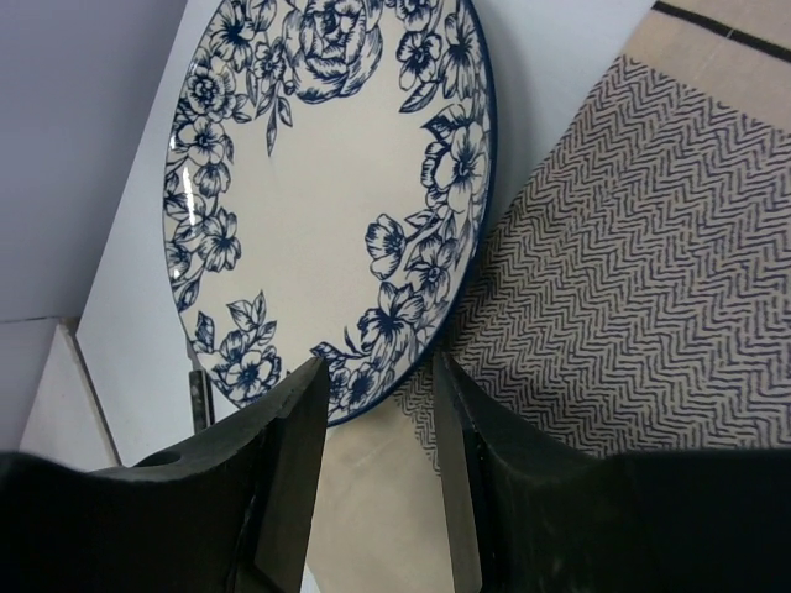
Operator: Which is nearer the fingertip pads, the placemat at pixel 618,247 or the plate at pixel 326,185?
Robot: placemat
